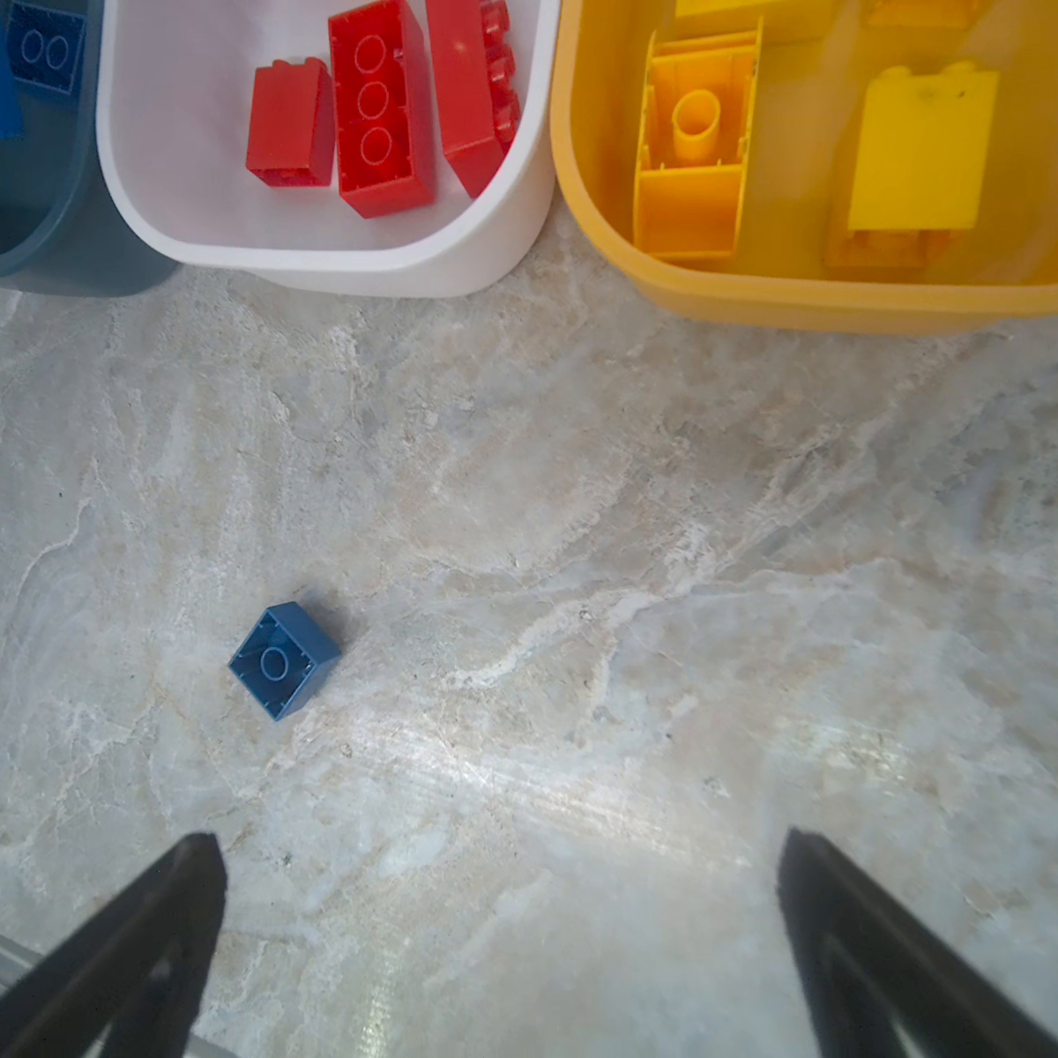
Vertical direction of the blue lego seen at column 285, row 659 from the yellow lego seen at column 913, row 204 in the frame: down
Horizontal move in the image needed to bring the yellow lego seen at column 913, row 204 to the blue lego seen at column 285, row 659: left.
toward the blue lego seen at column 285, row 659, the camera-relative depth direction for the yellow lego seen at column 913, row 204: farther
